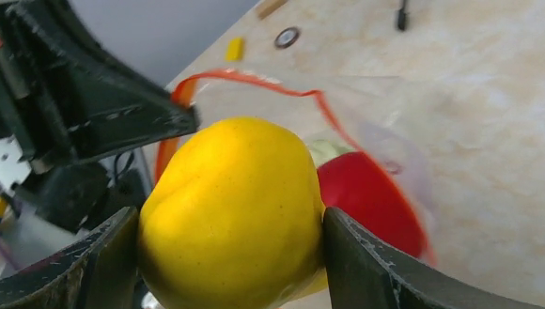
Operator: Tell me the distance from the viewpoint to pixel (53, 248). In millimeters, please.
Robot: About 603 millimetres.
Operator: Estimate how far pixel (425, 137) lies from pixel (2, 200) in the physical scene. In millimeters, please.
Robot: About 742 millimetres.
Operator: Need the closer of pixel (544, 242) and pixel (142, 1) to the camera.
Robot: Pixel (544, 242).
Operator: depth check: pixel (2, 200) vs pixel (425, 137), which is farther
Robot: Pixel (2, 200).
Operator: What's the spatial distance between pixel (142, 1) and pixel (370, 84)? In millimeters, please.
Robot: About 434 millimetres.
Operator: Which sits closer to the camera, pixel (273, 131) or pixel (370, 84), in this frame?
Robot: Pixel (273, 131).
